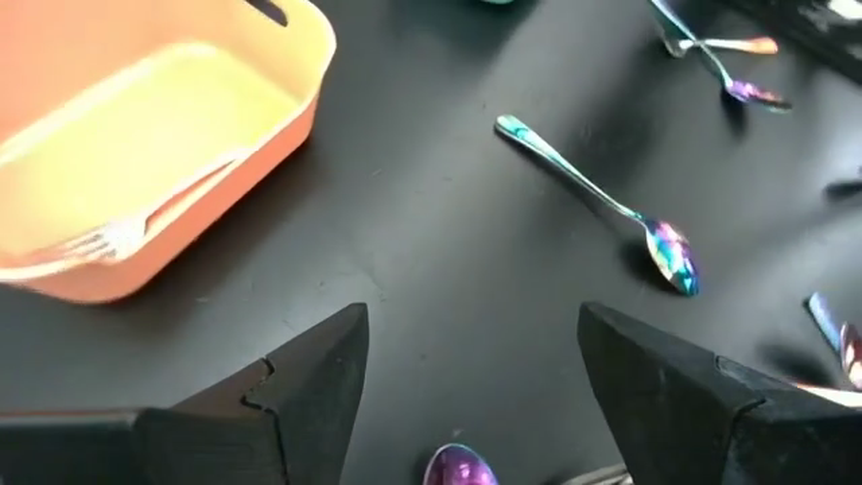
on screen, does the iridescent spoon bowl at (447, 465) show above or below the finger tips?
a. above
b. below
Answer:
b
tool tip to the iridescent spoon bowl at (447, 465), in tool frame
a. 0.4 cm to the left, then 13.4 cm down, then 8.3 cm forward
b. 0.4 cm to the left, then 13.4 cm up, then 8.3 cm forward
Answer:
a
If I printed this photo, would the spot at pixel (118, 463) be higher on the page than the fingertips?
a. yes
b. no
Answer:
b
